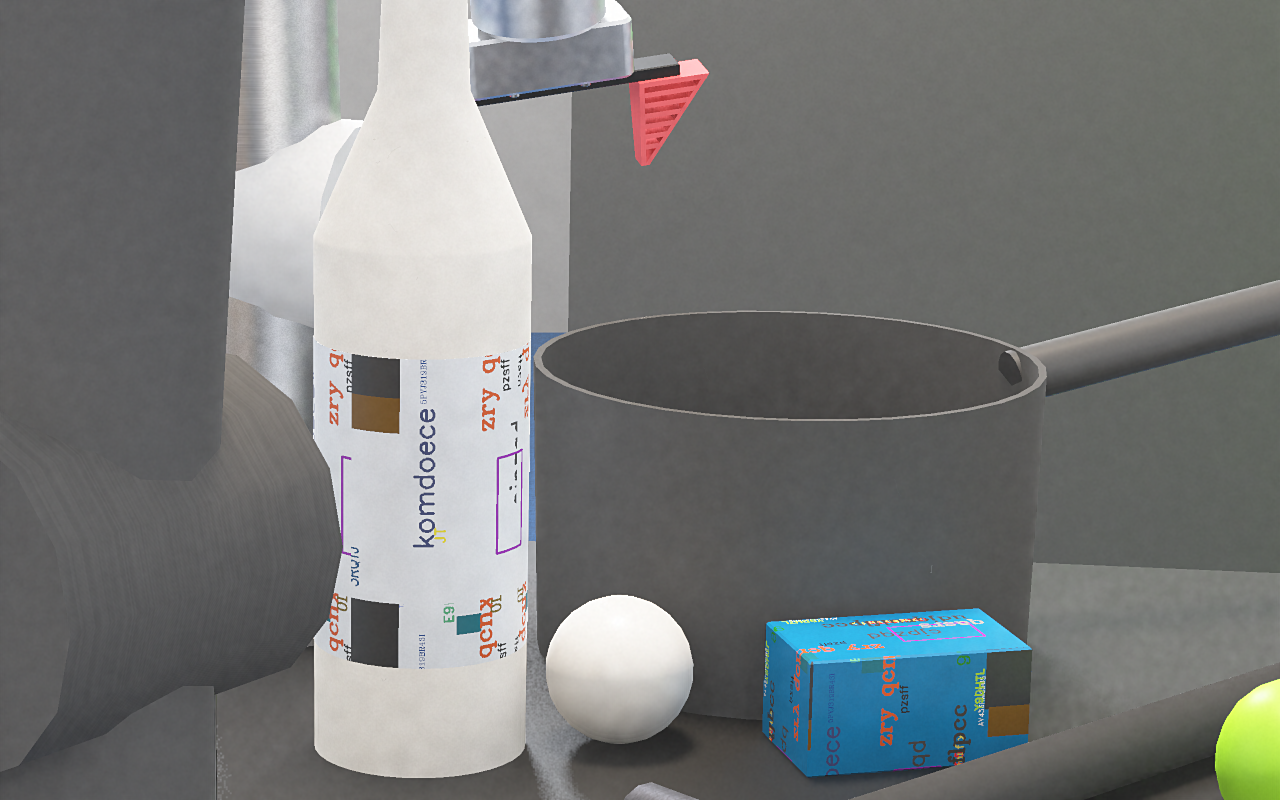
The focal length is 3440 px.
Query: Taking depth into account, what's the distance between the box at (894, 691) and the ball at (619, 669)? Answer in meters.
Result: approximately 0.10 metres
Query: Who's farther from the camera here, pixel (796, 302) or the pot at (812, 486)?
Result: pixel (796, 302)
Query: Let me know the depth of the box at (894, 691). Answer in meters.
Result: approximately 1.21 metres
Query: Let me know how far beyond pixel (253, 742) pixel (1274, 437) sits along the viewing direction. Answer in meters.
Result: approximately 1.87 metres
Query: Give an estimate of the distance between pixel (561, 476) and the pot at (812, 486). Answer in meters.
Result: approximately 0.11 metres
